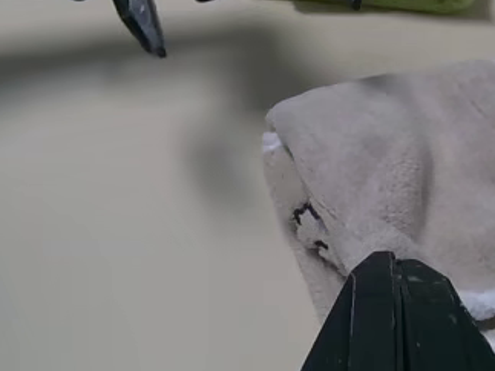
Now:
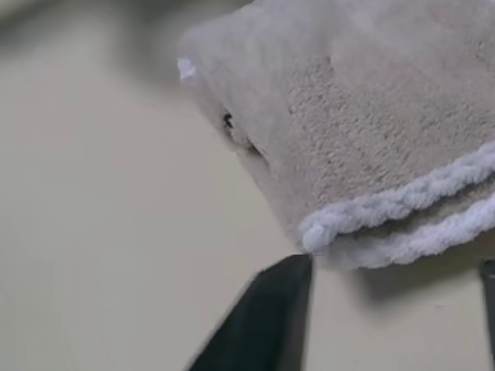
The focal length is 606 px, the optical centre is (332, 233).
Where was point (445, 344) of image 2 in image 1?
out of view
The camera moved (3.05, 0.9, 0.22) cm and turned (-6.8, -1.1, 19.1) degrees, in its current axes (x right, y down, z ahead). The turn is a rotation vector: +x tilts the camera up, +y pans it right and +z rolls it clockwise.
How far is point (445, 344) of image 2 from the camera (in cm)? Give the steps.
Match in image 1: out of view, so can't triangulate
Estimated depth ≈ 18.8 cm
